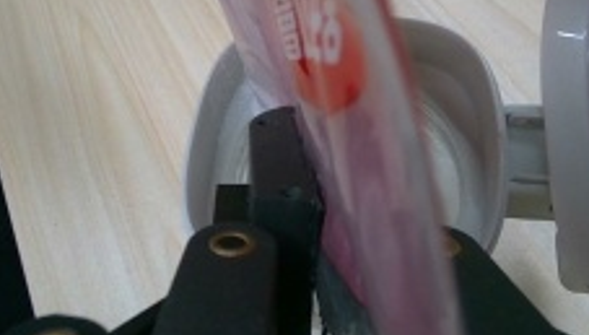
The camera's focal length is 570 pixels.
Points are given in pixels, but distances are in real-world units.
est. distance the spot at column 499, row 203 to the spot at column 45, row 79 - 252 mm
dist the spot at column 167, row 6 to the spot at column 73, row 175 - 106 mm
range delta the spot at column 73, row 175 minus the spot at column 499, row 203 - 142 mm
